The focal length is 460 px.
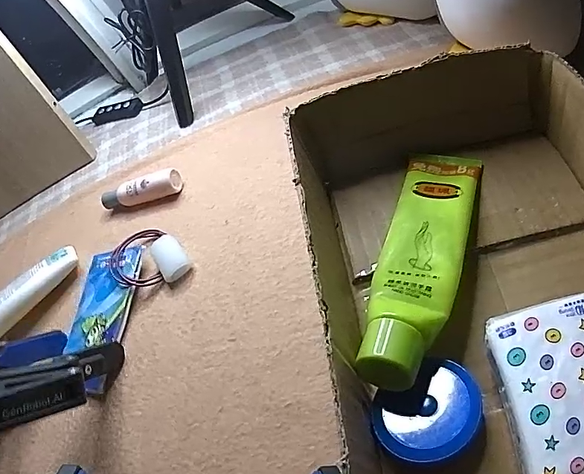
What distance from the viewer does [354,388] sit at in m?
0.176

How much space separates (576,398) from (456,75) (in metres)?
0.186

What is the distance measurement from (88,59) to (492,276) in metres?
0.523

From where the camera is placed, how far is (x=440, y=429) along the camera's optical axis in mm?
171

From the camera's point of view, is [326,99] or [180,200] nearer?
[326,99]

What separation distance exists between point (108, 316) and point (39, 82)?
0.896ft

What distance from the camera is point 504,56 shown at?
24.1cm

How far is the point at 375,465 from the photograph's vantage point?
172mm

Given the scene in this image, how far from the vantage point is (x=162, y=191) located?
0.351 m

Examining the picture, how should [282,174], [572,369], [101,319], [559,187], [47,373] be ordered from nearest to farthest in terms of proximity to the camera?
[572,369] < [47,373] < [559,187] < [101,319] < [282,174]

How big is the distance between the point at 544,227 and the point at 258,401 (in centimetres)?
18.6

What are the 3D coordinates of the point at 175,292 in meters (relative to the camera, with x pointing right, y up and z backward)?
(-0.077, -0.036, -0.295)

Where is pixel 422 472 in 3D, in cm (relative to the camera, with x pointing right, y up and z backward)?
(6.1, -9.8, -17.7)

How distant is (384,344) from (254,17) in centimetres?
45.1

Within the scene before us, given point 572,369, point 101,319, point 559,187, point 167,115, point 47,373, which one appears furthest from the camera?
point 167,115

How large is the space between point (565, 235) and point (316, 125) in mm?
155

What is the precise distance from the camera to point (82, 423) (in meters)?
0.255

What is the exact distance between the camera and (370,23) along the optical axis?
1.396 ft

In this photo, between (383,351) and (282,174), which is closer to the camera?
(383,351)

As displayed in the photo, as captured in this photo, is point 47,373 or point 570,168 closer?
point 47,373

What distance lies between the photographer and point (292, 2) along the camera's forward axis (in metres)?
0.495

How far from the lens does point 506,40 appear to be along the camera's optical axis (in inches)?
11.53

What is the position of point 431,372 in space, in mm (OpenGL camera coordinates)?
(62, -55, -189)
